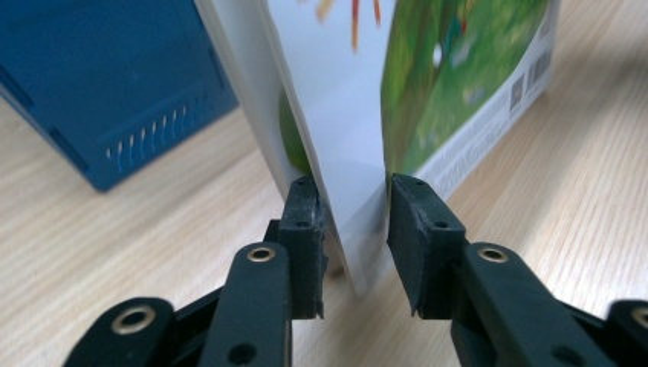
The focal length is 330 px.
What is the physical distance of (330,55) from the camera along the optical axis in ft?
0.227

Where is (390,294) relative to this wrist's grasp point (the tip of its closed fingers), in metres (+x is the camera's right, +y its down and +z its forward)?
(0.014, 0.032, 0.005)

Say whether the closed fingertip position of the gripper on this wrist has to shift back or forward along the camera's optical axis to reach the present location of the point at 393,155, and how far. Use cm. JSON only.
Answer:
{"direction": "back", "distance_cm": 1.8}

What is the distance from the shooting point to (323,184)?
0.079 metres

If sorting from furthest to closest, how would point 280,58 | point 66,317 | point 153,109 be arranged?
point 153,109 > point 66,317 > point 280,58

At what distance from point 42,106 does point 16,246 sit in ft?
0.224

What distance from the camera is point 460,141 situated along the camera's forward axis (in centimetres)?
13.6

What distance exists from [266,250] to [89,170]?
0.443ft

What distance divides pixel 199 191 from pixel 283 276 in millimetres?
119

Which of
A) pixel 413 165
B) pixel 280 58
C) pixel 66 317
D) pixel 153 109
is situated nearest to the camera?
pixel 280 58

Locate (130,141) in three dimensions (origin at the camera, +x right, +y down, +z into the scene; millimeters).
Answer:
(-98, -21, 167)

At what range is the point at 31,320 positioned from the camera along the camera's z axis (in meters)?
0.127

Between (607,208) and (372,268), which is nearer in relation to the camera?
(372,268)

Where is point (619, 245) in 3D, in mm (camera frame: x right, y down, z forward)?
(116, 24, 129)

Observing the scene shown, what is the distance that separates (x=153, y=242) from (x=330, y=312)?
0.279 feet

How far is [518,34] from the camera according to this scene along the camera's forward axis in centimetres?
15.4

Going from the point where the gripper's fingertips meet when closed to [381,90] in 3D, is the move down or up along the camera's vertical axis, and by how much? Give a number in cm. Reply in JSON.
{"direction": "up", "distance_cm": 3.1}

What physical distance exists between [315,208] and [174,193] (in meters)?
0.113

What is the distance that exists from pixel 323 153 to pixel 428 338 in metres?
0.079

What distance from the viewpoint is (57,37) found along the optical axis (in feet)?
0.415

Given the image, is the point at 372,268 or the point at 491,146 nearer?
the point at 372,268

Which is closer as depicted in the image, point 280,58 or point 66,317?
point 280,58

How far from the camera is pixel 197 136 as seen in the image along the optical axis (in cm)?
19.4

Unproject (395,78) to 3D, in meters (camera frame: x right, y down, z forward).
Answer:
(0.019, -0.028, 0.087)

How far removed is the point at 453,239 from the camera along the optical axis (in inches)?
2.70

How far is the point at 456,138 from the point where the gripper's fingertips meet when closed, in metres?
0.052

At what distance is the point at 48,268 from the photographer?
14.1cm
